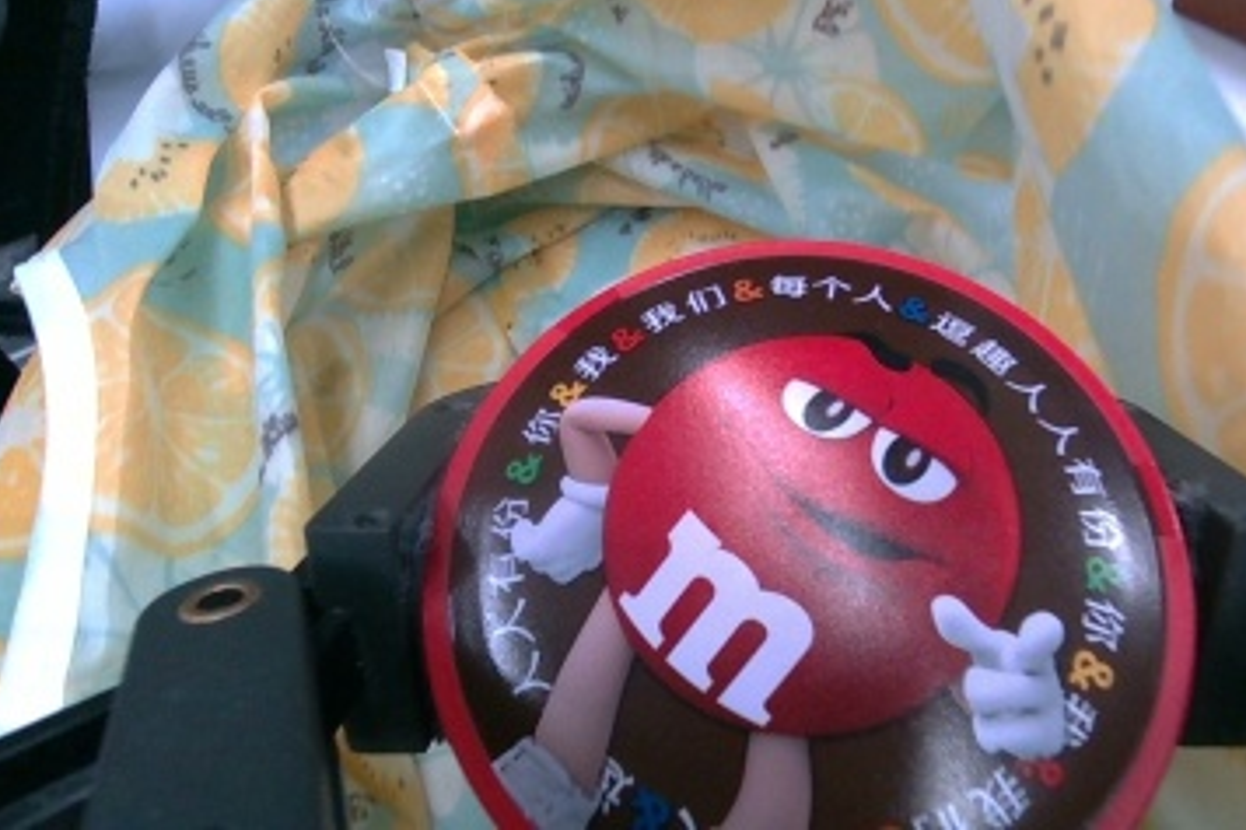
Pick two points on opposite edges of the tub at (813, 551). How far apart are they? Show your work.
Real size ≈ 6.9 cm
Opposite edges: (435, 534), (1181, 534)
Size in pixels = 1181 - 435 = 746 px
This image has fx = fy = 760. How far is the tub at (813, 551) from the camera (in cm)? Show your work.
Distance = focal length × real size / size in pixels = 760 × 6.9 / 746 = 7.0 cm
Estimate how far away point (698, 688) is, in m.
0.07
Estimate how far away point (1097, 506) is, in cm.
7.0
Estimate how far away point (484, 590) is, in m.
0.07
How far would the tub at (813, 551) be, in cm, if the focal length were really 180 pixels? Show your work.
Distance = focal length × real size / size in pixels = 180 × 6.9 / 746 = 1.7 cm
